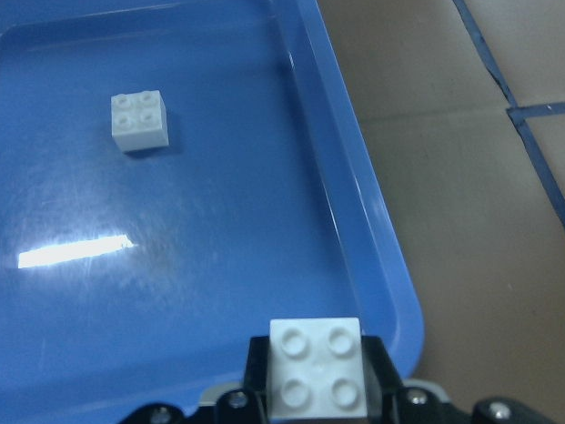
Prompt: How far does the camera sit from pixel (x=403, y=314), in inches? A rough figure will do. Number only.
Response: 8

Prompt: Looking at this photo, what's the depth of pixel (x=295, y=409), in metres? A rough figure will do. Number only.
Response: 0.14

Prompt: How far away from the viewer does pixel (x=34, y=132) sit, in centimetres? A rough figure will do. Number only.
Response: 29

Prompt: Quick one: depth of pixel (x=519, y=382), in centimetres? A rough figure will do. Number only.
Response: 23

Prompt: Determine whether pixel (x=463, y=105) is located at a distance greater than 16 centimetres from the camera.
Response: Yes.

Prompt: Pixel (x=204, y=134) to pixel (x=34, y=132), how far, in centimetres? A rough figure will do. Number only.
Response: 12

